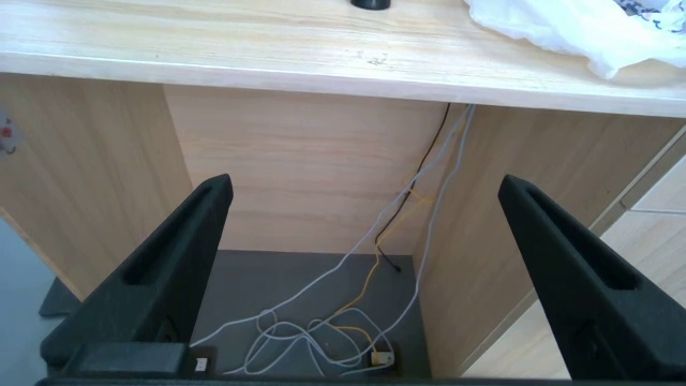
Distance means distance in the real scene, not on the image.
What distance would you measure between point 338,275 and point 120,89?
0.835 m

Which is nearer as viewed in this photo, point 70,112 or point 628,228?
point 628,228

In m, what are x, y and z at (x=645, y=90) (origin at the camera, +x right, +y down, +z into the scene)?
(0.266, -0.094, 0.316)

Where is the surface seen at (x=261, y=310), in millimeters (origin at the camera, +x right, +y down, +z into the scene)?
(-263, 358, 1139)

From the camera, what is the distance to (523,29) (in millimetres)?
371

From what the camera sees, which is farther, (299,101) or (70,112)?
(299,101)

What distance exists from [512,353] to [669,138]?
542 millimetres

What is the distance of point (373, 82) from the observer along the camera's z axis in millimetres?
287

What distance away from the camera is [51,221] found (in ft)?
1.670

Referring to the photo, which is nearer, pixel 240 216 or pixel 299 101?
pixel 299 101

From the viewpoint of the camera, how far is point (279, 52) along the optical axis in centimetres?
31.0

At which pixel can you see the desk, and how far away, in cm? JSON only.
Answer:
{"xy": [268, 48], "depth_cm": 31.4}

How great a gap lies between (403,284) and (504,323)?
0.544 metres

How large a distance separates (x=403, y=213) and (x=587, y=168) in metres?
0.656

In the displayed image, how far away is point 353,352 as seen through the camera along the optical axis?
107.7cm

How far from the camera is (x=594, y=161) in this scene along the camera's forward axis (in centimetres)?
49.0

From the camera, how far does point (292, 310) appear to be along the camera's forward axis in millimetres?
1145

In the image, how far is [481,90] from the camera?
29.4 centimetres
